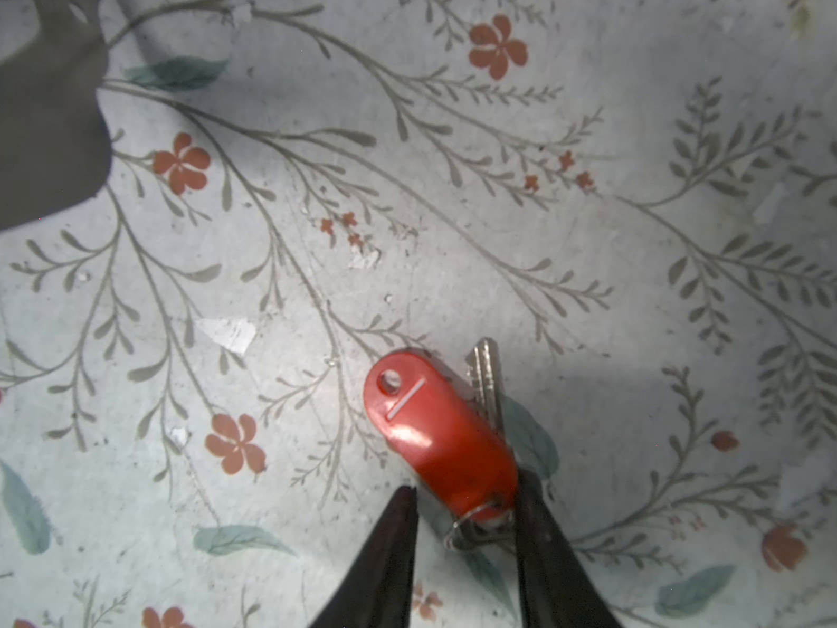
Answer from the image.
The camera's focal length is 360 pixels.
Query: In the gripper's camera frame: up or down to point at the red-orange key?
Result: up
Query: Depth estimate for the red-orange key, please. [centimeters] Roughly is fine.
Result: 9
